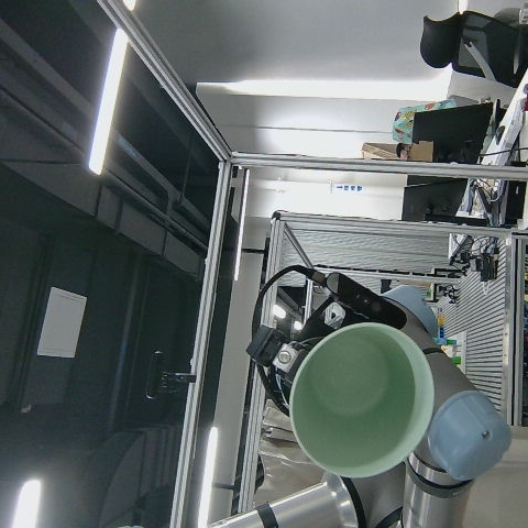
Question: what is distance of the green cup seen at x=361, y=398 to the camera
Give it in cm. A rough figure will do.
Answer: 37 cm

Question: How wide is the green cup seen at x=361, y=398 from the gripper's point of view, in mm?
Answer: 88 mm

